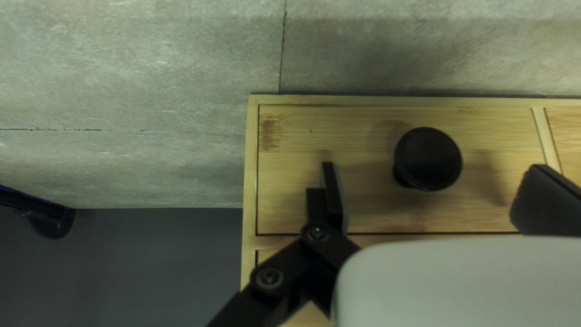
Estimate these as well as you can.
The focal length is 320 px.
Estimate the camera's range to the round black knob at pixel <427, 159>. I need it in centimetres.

~15.1 cm.

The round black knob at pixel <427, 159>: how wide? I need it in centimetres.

~3.0 cm.

